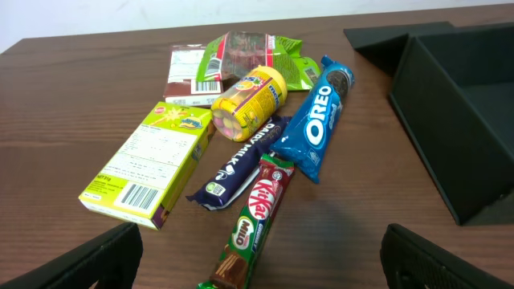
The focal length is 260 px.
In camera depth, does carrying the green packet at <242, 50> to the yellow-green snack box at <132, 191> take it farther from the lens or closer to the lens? closer
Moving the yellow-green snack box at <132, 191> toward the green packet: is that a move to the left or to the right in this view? right
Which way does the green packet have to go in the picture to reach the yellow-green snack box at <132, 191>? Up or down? down
